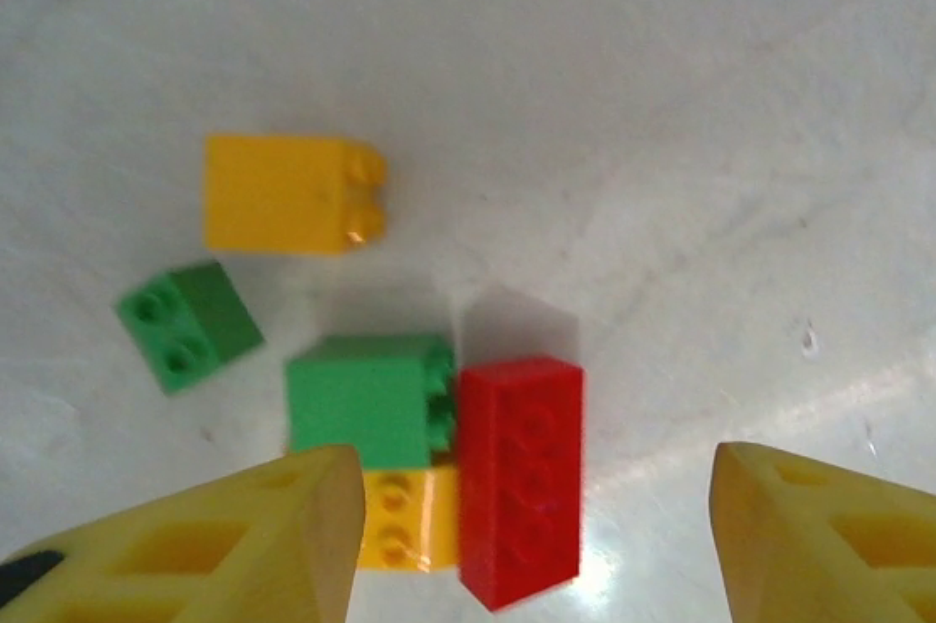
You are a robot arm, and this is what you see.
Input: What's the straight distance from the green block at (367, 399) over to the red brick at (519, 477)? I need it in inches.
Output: 1.9 in
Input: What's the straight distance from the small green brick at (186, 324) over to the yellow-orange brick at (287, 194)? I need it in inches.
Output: 1.9 in
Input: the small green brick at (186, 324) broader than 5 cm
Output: no
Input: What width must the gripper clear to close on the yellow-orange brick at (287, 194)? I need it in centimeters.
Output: 3.2 cm
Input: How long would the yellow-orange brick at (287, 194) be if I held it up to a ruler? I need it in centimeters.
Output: 4.9 cm
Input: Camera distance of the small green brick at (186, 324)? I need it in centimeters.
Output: 18.3 cm
